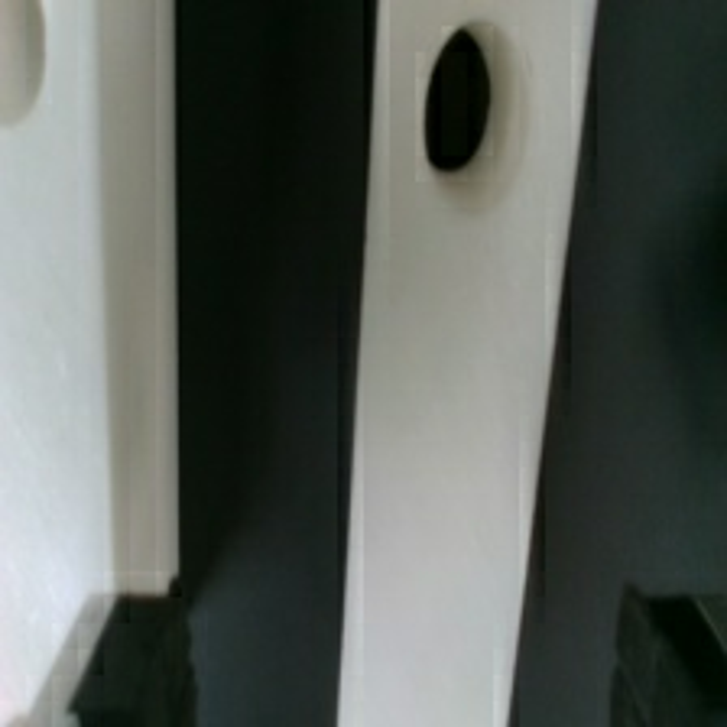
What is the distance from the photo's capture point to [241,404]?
116 mm

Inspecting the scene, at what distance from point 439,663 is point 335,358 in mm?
43

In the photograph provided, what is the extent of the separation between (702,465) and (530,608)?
0.042 m

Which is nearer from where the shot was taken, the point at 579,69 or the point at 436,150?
the point at 579,69

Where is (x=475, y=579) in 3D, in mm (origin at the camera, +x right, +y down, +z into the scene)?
(18, 22, 89)

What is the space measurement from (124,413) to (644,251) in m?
0.105

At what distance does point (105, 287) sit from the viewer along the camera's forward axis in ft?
0.277

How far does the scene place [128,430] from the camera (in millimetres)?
95

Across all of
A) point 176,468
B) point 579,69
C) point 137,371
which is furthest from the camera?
point 176,468

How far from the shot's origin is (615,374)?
0.371 ft

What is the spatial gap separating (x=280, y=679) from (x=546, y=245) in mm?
88

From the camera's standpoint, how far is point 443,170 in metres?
0.105

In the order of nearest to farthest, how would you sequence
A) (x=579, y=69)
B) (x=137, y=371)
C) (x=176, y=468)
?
(x=579, y=69)
(x=137, y=371)
(x=176, y=468)

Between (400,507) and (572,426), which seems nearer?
(400,507)

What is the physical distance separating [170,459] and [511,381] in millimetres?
76

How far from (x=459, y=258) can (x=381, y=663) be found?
0.142 feet

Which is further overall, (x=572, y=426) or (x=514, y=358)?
(x=572, y=426)

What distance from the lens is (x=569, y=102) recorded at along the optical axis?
7.6 centimetres

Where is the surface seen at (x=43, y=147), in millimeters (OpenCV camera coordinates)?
(-50, -18, 80)

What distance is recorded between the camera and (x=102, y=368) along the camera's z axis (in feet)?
0.282

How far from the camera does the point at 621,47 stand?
102 millimetres

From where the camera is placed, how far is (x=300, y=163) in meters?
0.107

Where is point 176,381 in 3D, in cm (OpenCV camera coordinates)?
(-4.3, 0.3, 11.6)
